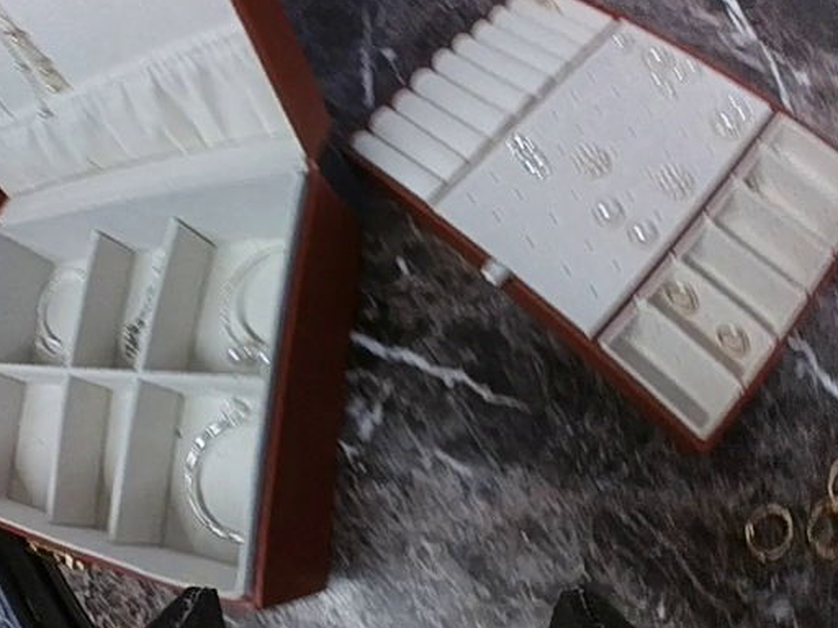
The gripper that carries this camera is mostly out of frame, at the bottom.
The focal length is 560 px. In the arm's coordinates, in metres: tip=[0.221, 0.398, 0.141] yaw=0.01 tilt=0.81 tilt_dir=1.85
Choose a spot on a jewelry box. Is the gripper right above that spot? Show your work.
Jewelry box: pixel (642, 201)
Spot straight below the gripper: (478, 563)
Gap right in the picture ≈ 0.079 m
Gap up in the picture ≈ 0.138 m
Picture right, in the arm's axes = (cos(yaw), sin(yaw)) = (cos(0.01), sin(0.01)) = (1.000, 0.010)
Picture up, in the arm's axes = (-sin(yaw), cos(yaw)) = (-0.010, 1.000)
Move = gap right × picture right + gap up × picture up = 0.079 × (1.000, 0.010) + 0.138 × (-0.010, 1.000) = (0.078, 0.139) m
Goal = tip + move = (0.221, 0.398) + (0.078, 0.139) = (0.299, 0.537) m
Length of the move = √(0.078² + 0.139²) = 0.159 m
Lined up (within 0.02 m)? 0.159 ≥ 0.02, so no
